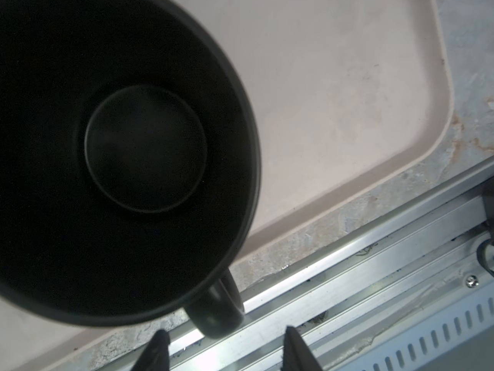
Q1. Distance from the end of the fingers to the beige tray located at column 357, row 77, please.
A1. The fingertips are 163 mm from the beige tray located at column 357, row 77.

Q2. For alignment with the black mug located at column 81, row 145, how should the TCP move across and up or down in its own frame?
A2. To center the black mug located at column 81, row 145 on the tool axis, the gripper moves 73 mm to the left and 48 mm up.

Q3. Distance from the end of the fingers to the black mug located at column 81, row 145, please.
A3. The fingertips are 115 mm from the black mug located at column 81, row 145.

